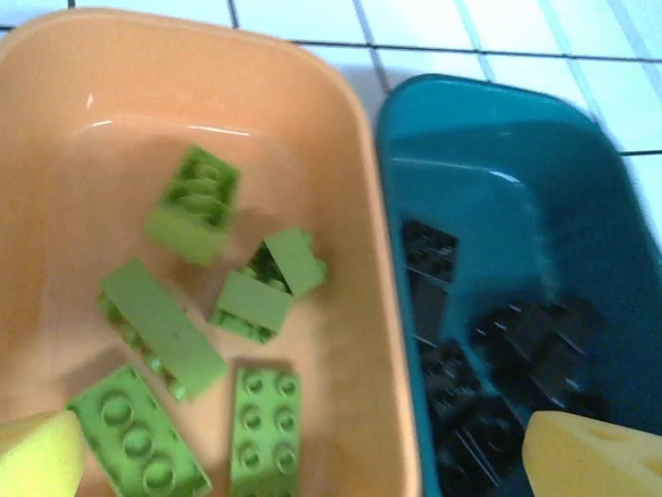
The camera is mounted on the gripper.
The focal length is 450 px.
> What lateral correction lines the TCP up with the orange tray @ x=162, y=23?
left: 6.3 centimetres
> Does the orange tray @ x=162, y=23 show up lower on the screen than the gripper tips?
no
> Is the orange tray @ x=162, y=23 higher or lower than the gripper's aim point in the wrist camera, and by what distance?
up: 8.3 centimetres
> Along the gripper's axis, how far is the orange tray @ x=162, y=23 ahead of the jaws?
16.3 centimetres
